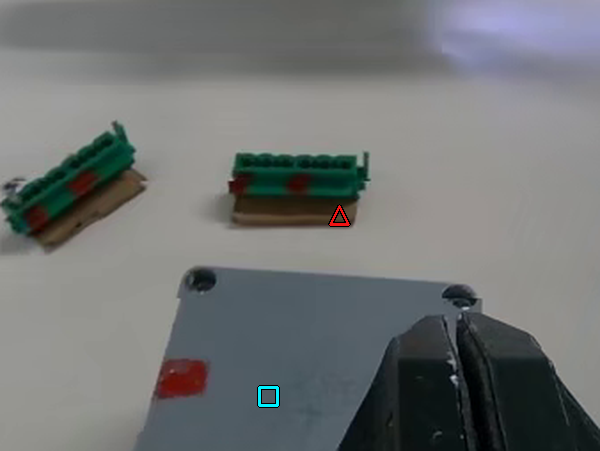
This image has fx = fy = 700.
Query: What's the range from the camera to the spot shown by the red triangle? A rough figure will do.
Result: Roughly 24 cm.
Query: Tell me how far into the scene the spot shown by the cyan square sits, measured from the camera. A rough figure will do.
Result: Close to 14 cm.
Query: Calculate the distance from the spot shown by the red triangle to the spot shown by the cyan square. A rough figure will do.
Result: About 10 cm.
